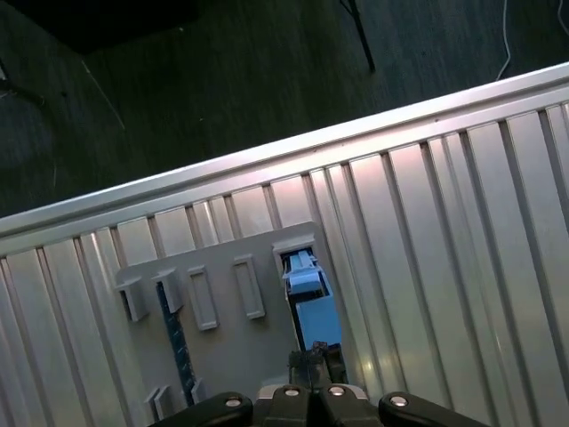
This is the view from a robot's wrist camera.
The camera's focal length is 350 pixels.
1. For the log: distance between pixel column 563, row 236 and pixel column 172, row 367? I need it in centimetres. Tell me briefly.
I'd say 40.6 centimeters.
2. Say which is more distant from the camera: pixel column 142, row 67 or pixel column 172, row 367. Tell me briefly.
I'd go with pixel column 142, row 67.
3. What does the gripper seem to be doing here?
It seems to be picking up or placing a blue part in a grey fixture.
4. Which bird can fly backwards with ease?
The hummingbird
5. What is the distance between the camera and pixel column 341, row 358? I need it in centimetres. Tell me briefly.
Depth: 19.4 centimeters.
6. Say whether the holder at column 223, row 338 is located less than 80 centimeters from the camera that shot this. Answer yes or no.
Yes.
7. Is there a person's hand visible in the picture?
No, there is no hand in view.
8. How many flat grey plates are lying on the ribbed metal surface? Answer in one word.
One
